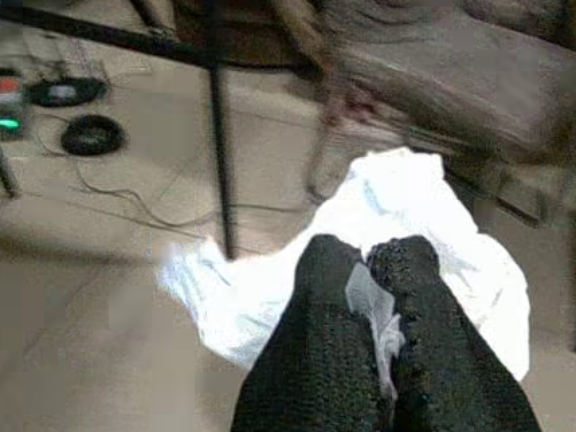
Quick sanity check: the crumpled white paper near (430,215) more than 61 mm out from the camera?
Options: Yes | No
Yes
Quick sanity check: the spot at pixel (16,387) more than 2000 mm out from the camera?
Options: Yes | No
No
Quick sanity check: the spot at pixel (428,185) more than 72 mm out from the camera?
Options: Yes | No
Yes
